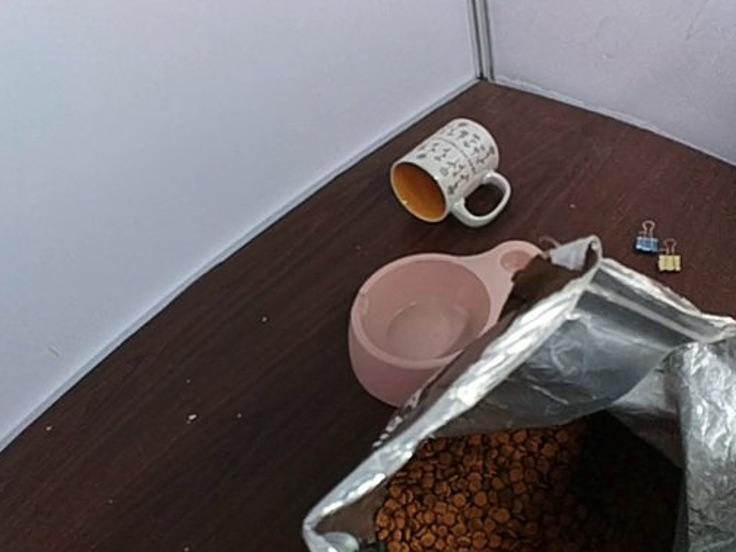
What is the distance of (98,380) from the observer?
537 millimetres

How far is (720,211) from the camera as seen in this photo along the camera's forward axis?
0.526 meters

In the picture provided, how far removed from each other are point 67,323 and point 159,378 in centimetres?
15.2

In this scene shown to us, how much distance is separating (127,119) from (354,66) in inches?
13.64

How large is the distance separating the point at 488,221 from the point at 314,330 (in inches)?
9.55

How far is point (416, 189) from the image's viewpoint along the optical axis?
1.991ft

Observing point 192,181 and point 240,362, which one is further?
point 192,181

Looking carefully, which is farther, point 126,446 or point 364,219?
point 364,219

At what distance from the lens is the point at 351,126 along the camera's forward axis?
0.742 meters

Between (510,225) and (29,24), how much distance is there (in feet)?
1.923

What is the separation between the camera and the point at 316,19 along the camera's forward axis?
61.8 cm

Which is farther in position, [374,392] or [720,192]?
[720,192]

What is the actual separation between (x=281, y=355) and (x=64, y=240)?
0.293 metres

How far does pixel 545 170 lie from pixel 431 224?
18.9 centimetres

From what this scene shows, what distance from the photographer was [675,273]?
47.8cm

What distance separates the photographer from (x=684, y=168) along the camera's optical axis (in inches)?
23.46

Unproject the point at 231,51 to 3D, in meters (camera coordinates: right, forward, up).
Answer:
(-0.167, 0.556, 0.282)

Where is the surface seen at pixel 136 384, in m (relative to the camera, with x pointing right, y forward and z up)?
(-0.271, 0.521, -0.125)

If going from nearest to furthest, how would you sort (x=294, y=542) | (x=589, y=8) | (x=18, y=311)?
(x=294, y=542)
(x=18, y=311)
(x=589, y=8)

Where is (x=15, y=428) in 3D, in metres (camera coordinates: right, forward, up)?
(-0.463, 0.507, -0.193)

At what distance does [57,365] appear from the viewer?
54.3 cm

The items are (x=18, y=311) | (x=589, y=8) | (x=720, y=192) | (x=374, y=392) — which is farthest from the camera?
(x=589, y=8)

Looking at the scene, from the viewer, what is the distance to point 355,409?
44.7 cm
